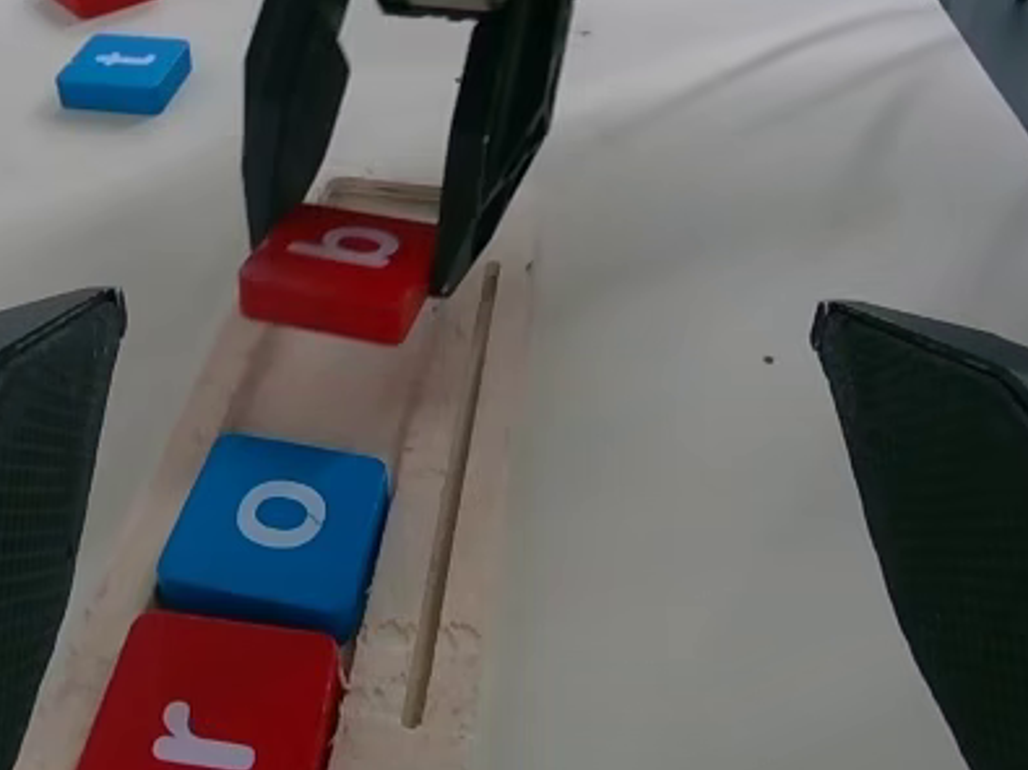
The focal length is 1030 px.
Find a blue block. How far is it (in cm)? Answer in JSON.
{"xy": [274, 539], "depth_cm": 14.9}
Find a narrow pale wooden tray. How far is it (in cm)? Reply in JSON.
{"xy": [430, 404], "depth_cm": 17.8}
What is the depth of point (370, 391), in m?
0.182
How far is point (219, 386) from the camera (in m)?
0.181
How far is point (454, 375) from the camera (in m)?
0.183
